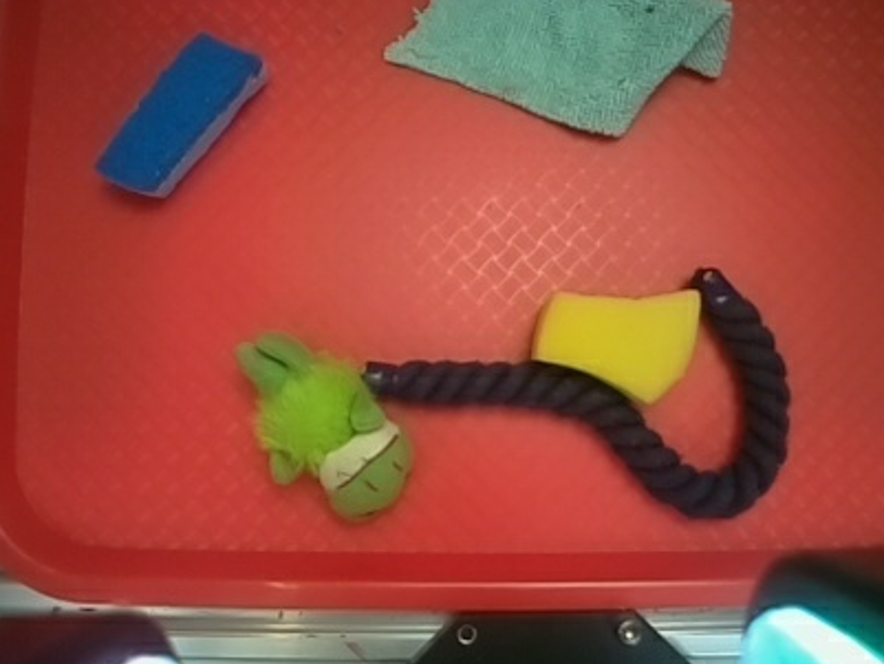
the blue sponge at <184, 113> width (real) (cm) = 3.0
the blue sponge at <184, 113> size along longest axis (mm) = 68
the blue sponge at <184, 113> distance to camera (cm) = 26.8
